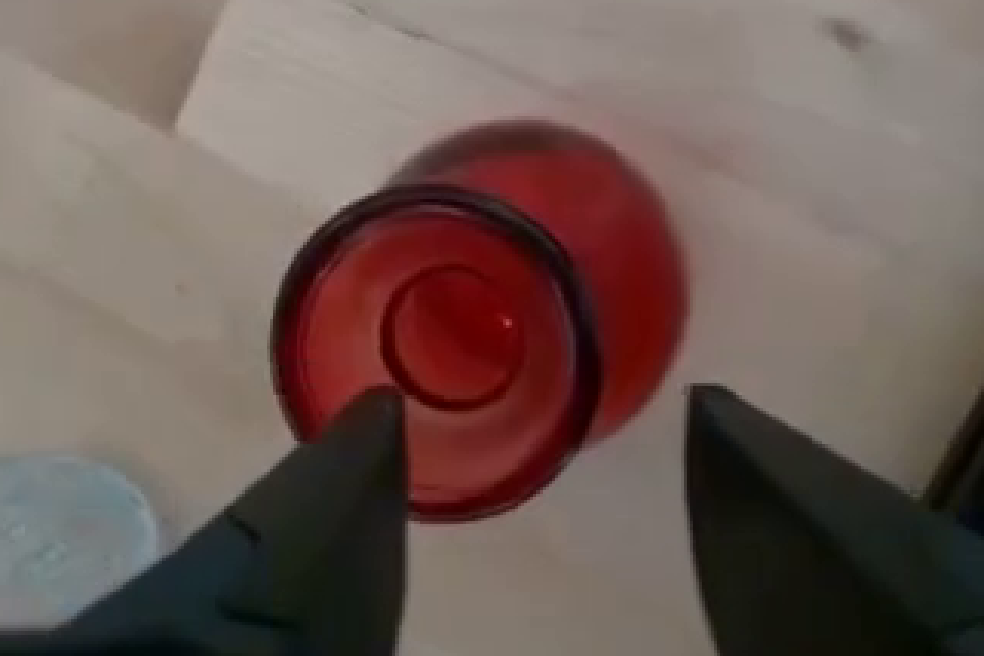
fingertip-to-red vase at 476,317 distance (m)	0.026
